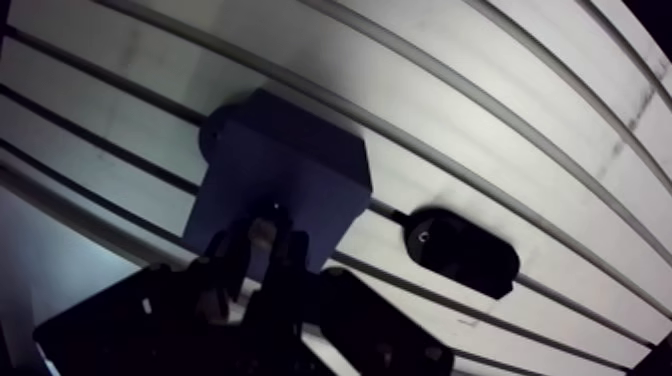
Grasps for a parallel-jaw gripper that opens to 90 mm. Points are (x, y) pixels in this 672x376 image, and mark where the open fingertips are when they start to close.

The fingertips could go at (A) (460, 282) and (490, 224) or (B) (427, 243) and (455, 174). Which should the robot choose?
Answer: A

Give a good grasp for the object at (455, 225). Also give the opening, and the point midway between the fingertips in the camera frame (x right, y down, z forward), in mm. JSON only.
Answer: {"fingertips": [[444, 289], [494, 209]], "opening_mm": 76, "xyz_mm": [101, 39, 268]}

